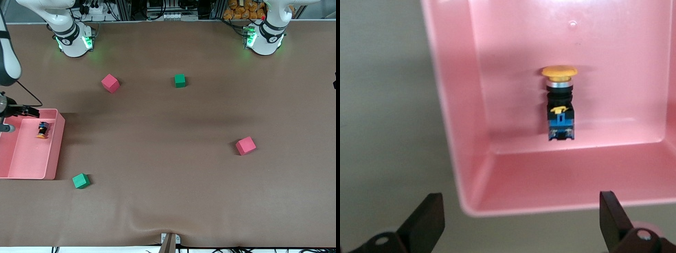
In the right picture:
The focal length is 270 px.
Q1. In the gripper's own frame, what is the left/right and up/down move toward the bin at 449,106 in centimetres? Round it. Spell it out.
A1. left: six centimetres / up: five centimetres

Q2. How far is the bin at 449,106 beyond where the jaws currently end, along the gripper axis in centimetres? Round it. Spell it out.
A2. seven centimetres

